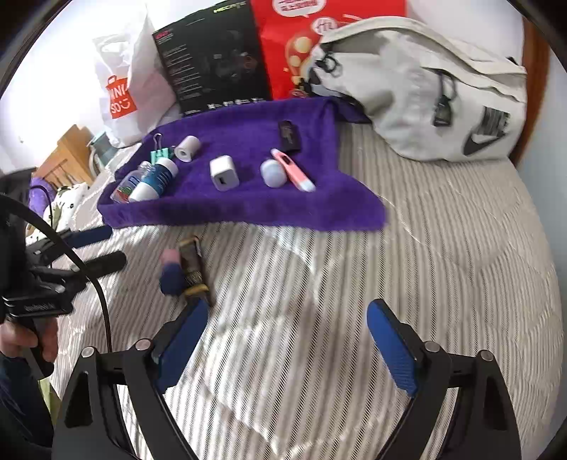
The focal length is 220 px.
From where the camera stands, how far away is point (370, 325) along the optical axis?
4.09 inches

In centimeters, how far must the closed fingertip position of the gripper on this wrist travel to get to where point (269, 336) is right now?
4.5

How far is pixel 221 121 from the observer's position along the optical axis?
31.3 centimetres

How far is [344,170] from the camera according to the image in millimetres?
235

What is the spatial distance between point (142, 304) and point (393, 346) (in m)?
0.220

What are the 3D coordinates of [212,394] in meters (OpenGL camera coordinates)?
(-0.058, -0.119, -0.131)

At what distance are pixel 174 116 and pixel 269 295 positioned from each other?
0.456m

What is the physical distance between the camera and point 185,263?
188 millimetres

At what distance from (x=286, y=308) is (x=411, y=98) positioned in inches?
9.45

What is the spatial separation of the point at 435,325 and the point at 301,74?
36.9 centimetres

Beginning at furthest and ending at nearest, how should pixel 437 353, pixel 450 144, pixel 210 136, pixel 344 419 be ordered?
pixel 210 136
pixel 450 144
pixel 344 419
pixel 437 353

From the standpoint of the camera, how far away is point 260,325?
0.520 ft

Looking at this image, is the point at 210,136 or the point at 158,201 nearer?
the point at 158,201

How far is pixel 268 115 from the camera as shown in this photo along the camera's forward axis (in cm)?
29.8

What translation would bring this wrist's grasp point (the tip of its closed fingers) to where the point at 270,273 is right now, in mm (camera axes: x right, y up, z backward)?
(-16, 9, -52)

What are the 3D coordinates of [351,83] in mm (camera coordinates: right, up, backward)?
(73, 182, -196)

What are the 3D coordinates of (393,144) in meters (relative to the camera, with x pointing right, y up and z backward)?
(0.134, 0.123, -0.235)

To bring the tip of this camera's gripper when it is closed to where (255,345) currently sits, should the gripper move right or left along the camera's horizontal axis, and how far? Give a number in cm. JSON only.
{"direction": "left", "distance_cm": 2.6}

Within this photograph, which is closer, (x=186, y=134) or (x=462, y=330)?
(x=462, y=330)

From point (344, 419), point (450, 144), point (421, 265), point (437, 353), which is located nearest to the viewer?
point (437, 353)

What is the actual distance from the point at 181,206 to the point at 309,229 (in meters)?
0.128

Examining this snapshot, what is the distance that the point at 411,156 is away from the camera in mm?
226

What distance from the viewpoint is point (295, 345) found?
0.147 m

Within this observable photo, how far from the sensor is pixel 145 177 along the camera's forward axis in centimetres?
23.0

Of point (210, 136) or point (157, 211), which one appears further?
point (210, 136)

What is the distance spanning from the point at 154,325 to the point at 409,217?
26.8cm

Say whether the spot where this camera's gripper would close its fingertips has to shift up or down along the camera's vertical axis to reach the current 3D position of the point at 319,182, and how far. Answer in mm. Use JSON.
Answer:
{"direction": "up", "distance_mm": 88}
